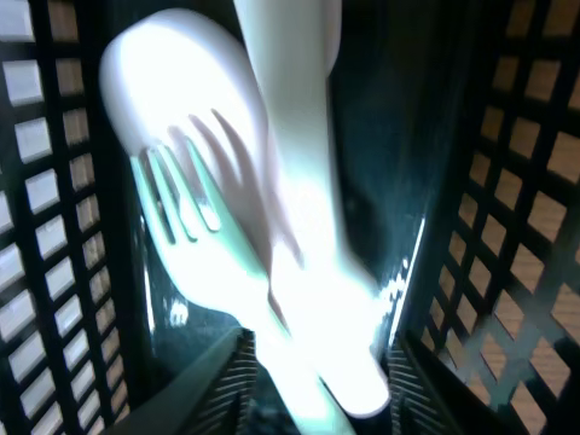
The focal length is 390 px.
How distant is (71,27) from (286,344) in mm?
102

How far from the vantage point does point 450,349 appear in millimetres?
110

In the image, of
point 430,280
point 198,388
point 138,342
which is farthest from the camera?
point 138,342

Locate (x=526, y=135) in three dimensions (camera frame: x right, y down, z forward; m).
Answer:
(0.051, -0.018, 0.081)

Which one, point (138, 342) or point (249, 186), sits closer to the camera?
point (249, 186)

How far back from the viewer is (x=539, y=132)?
77mm

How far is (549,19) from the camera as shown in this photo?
75 millimetres

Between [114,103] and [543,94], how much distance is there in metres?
0.100

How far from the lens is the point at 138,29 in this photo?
0.307 feet

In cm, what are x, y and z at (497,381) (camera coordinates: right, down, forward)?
(4.8, 3.8, 8.7)

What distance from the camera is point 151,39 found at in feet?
0.309

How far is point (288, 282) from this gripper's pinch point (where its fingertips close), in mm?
28

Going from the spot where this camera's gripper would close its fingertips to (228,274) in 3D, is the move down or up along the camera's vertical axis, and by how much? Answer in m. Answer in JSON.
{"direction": "up", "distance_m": 0.019}

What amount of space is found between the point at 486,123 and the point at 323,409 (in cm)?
10.3

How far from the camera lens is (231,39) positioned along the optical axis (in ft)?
0.327

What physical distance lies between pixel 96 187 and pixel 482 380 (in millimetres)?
115

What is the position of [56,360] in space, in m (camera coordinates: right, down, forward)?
(-0.061, 0.038, 0.107)

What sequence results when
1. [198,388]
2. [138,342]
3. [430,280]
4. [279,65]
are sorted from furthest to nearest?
[138,342]
[430,280]
[279,65]
[198,388]

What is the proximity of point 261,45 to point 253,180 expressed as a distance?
3.5 cm

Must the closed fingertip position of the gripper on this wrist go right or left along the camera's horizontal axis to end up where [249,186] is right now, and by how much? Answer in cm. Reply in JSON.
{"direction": "left", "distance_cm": 1.8}

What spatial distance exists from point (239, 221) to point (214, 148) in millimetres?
21

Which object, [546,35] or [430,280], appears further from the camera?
[430,280]

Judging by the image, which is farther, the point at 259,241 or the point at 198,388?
the point at 259,241

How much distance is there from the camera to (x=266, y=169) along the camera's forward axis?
10.9 cm

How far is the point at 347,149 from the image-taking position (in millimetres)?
118

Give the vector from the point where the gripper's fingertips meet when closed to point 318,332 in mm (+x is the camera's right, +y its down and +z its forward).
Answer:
(2, 2, 27)

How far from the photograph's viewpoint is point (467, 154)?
4.17 inches
